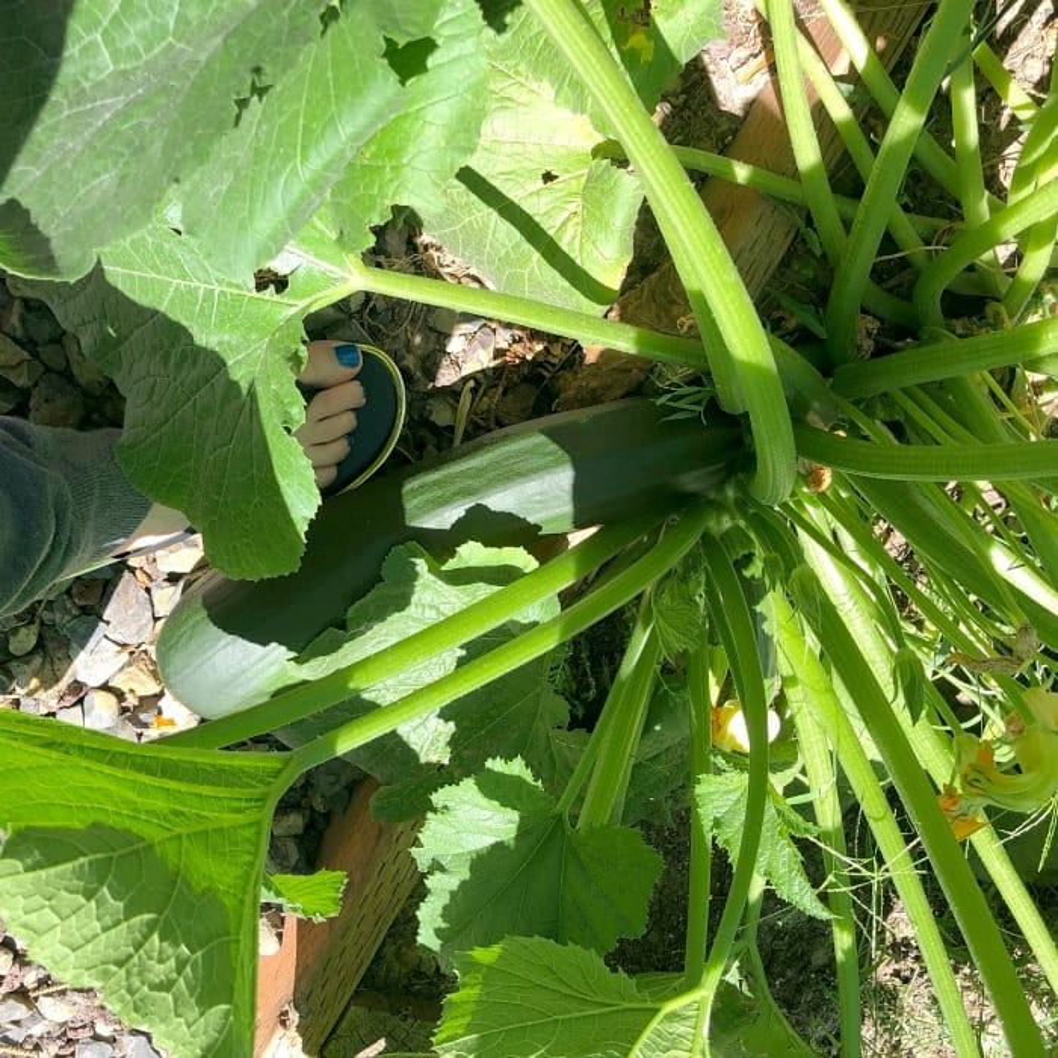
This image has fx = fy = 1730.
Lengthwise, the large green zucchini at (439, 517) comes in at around 0.413 meters.
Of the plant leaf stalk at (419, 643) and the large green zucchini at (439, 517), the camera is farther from the large green zucchini.
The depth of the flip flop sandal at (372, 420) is 1.272 meters.
